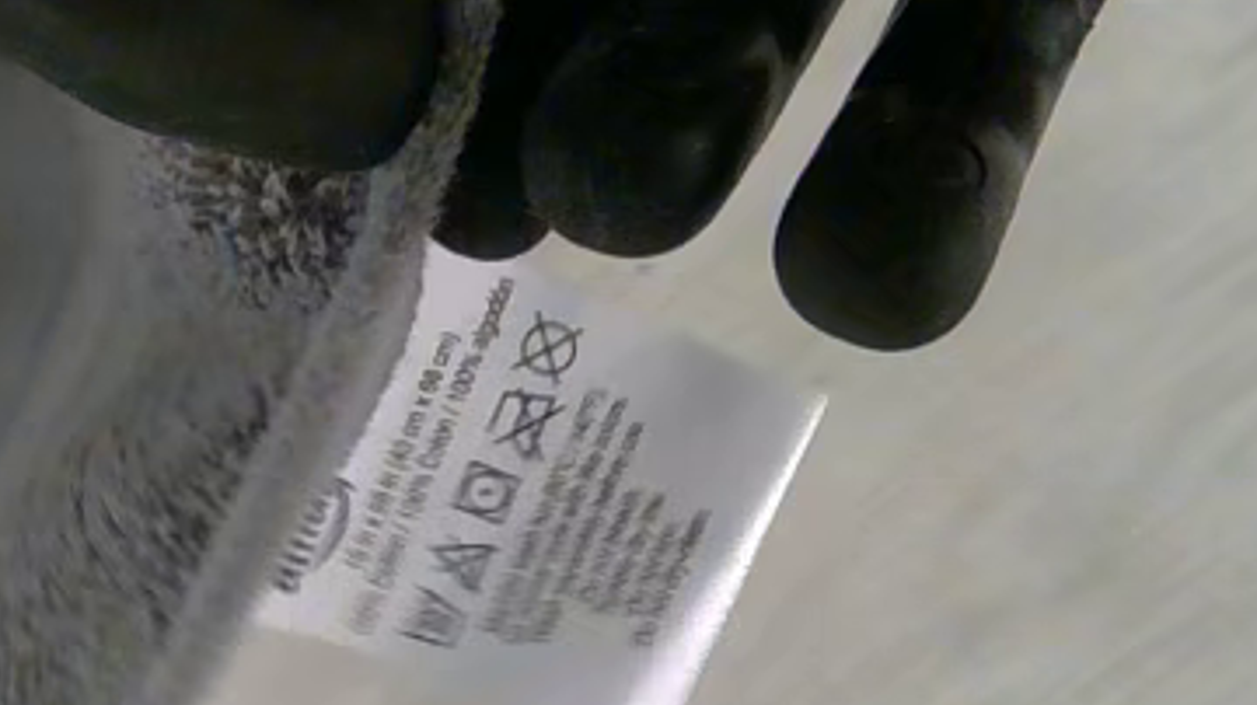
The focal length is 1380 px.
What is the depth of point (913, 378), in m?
0.586
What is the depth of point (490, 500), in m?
0.624
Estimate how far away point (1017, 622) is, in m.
0.575
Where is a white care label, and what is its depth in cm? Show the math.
Location: (549, 525)
Edge pixels: (454, 690), (636, 316)
Span in the image = √((636 - 454)² + (690 - 316)²) = 416 px
Actual span ≈ 18.8 cm
Depth = focal length · actual span / span in the image = 1380 · 18.8 / 416 = 62.4 cm
